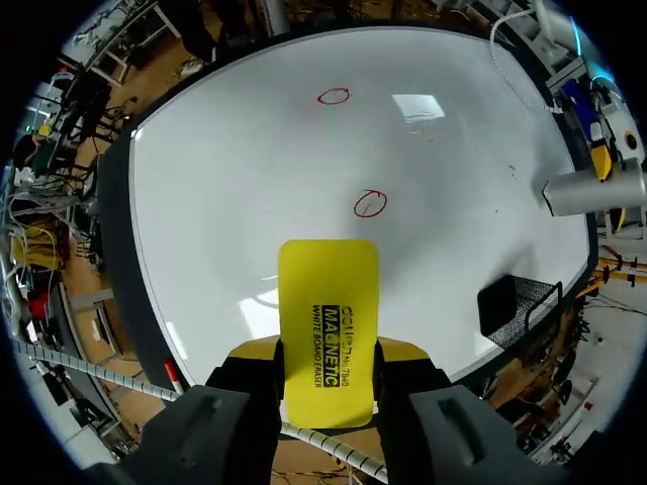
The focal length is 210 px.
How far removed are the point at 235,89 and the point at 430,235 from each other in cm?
33.6

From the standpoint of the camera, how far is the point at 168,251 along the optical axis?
23.7cm

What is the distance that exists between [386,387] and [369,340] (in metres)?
0.03

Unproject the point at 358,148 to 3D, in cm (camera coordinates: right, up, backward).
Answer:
(3.4, 11.4, -22.4)

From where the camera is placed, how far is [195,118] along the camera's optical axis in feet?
0.76

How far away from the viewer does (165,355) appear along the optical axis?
248 mm

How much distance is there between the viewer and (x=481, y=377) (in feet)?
0.74

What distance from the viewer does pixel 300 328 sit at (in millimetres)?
89

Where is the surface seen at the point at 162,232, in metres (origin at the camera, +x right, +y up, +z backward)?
(-0.239, 0.021, -0.237)

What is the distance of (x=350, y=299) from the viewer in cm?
9.1

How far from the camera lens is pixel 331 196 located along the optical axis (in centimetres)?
22.7

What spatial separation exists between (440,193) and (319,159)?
0.478 ft

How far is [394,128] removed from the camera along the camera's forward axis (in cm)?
22.1

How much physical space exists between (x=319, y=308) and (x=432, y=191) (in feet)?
0.67

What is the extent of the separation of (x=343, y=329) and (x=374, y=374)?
27 millimetres

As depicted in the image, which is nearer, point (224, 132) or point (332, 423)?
point (332, 423)

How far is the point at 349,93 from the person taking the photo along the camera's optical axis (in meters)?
0.22

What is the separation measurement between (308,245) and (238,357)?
0.190ft

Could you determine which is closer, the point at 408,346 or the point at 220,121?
the point at 408,346

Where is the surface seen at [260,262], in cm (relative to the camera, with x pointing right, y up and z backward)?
(-7.7, -1.7, -23.2)
